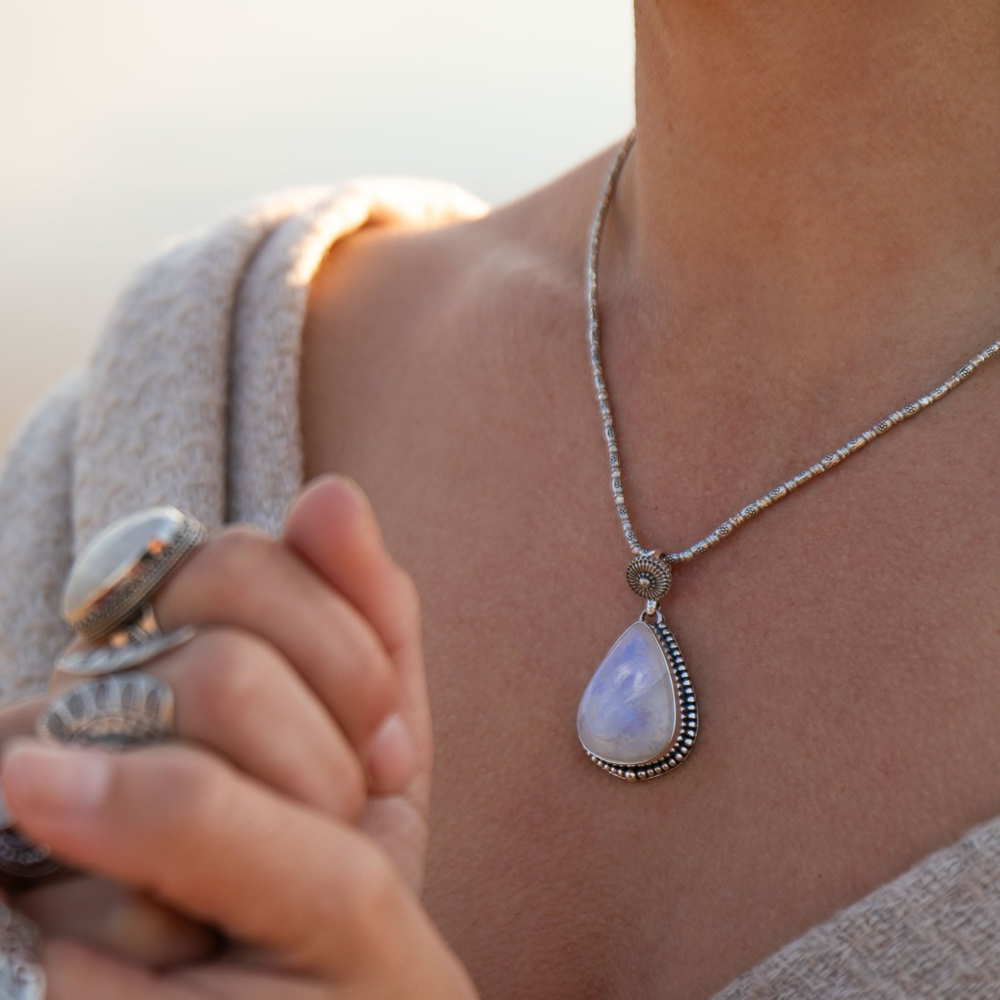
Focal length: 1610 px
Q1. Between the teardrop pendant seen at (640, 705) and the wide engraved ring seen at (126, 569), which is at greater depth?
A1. the teardrop pendant

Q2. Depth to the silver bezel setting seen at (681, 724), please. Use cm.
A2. roughly 31.6 centimeters

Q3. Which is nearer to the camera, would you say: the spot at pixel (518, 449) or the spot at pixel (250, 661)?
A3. the spot at pixel (250, 661)

